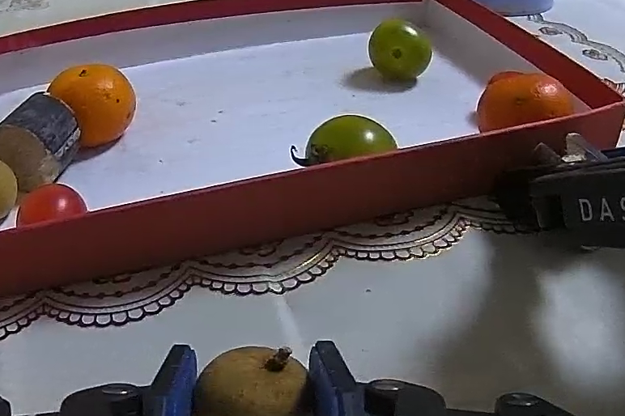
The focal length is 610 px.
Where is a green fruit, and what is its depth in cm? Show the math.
Pixel: (399, 47)
Endpoints: (376, 27), (421, 73)
Apparent size = √((421 − 376)² + (73 − 27)²) = 64 px
Real size ≈ 3.4 cm
Depth = focal length × real size / apparent size = 610 × 3.4 / 64 = 32.4 cm
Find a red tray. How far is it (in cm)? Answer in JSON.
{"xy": [232, 79], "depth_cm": 33.2}
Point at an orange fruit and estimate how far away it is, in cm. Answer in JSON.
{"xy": [97, 94], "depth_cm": 26.5}
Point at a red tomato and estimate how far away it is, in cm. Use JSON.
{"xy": [53, 197], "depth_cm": 20.9}
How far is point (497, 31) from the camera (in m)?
0.32
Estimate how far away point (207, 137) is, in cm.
28.1
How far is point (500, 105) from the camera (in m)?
0.24
